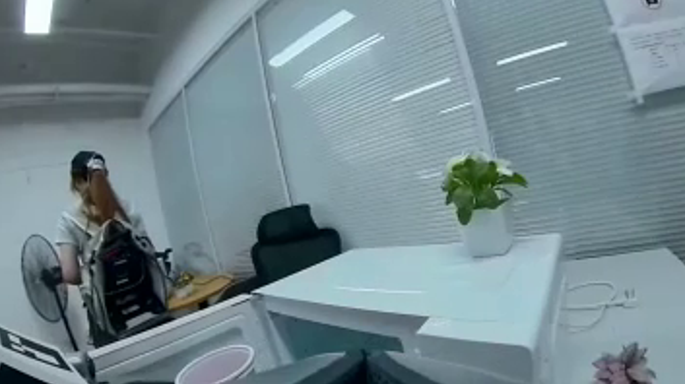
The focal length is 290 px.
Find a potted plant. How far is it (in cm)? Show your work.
Pixel: (478, 183)
Endpoints: (468, 248), (490, 160)
Apparent size = sqrt((490 - 468)^2 + (248 - 160)^2) = 91 px
Actual size: about 12.4 cm
Depth = focal length * actual size / apparent size = 290 * 12.4 / 91 = 39.5 cm
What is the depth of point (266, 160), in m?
1.775
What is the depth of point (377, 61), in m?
1.261
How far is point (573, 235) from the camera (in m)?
0.936
